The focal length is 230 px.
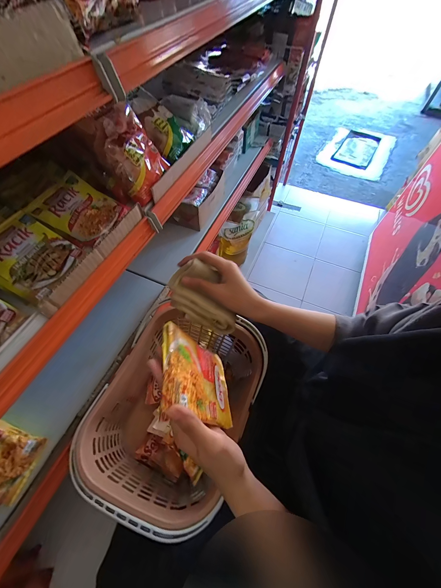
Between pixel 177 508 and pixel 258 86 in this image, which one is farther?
pixel 258 86

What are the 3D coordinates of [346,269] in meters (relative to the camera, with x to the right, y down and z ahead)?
(0.706, -0.136, 1.277)

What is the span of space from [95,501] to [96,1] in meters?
0.661

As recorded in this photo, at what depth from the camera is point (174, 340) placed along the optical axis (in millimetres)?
259

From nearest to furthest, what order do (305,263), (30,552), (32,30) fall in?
(32,30) < (30,552) < (305,263)

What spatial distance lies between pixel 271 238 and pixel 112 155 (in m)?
1.210

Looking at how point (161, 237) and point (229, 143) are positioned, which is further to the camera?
point (229, 143)

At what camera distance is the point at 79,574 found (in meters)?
0.648

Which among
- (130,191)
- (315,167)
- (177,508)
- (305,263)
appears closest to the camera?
(130,191)

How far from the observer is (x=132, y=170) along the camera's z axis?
0.382 meters

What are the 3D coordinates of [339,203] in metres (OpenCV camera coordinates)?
(0.838, -0.637, 1.606)

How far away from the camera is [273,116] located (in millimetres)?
1049

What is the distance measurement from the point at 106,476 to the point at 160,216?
2.039 ft

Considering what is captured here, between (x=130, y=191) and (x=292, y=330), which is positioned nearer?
(x=292, y=330)

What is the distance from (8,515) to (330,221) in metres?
1.809

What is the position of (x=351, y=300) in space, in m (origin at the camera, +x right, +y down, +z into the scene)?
(0.785, 0.039, 1.363)

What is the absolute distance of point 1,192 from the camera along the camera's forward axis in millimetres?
371

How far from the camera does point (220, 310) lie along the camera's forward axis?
1.066 ft

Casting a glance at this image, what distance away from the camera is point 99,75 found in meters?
0.237

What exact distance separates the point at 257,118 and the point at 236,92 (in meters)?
0.371

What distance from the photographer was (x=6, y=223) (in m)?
0.339

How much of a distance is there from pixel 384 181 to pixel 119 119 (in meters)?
2.278

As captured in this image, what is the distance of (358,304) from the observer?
1047 mm
